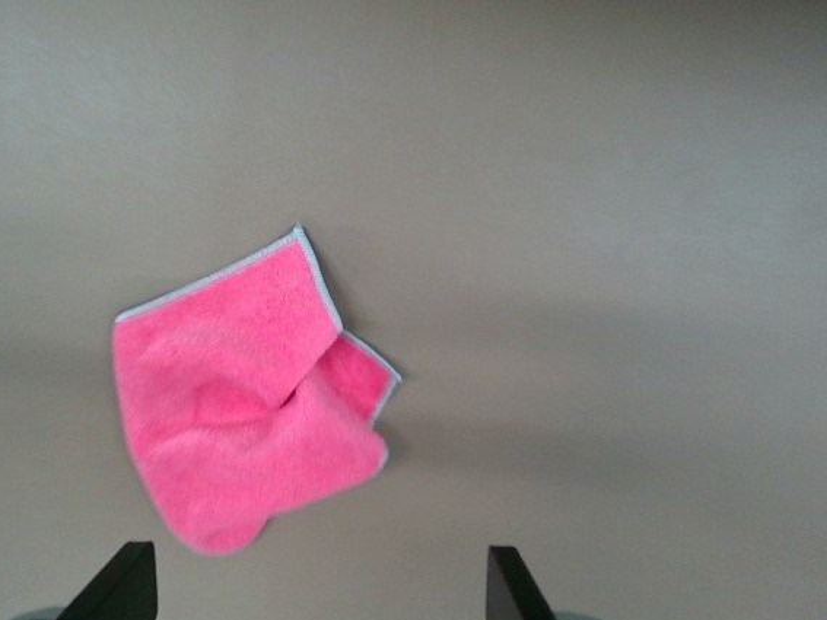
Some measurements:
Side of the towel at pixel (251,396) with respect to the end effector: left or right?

It's left for the towel at pixel (251,396).

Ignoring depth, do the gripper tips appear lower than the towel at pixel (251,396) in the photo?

Yes.

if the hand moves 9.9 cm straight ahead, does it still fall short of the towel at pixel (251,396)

yes

